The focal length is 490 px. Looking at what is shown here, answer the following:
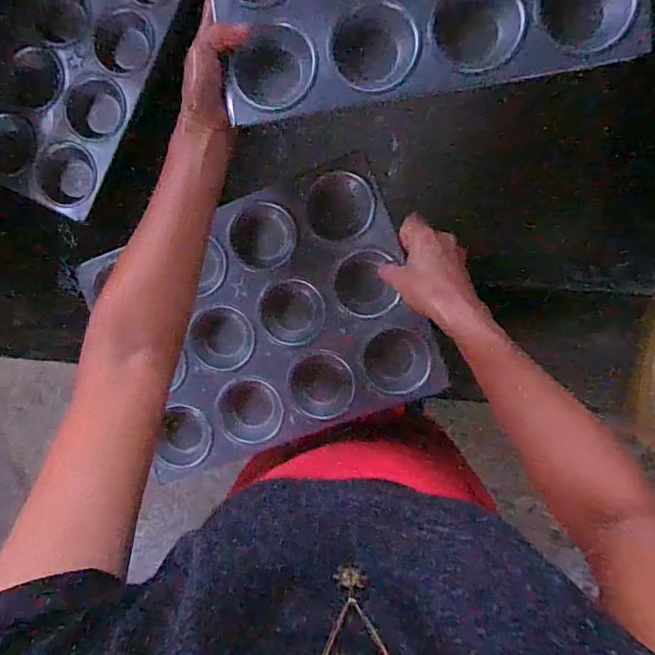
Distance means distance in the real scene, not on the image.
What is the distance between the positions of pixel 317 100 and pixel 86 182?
31.2cm

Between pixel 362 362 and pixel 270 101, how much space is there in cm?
27.2

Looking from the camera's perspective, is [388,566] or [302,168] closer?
[388,566]

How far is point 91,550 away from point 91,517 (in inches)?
0.70

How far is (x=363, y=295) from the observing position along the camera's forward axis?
51.8 cm

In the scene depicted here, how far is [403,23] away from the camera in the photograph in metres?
0.402

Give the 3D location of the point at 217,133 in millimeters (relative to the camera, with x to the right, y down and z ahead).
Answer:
(-98, -171, 413)

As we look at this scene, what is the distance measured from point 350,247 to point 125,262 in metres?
0.235

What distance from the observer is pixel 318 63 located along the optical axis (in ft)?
1.323

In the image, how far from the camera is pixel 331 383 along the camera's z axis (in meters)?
0.524

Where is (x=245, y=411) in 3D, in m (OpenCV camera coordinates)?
(-0.092, 0.092, 0.529)

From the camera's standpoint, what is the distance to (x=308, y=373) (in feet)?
1.724

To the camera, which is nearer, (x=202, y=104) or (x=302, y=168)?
(x=202, y=104)

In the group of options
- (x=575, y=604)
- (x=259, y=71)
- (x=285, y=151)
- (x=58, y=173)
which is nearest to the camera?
(x=575, y=604)

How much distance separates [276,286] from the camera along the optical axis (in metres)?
0.520

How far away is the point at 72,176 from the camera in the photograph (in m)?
0.550

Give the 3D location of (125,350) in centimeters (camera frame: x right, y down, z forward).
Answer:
(-15.0, 1.7, 34.3)

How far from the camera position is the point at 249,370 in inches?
20.78

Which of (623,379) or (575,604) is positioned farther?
(623,379)

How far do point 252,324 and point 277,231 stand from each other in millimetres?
103

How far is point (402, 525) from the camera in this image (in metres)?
0.280

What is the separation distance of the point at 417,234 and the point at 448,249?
31 mm

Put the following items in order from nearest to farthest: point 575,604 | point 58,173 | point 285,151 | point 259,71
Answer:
point 575,604 → point 259,71 → point 285,151 → point 58,173
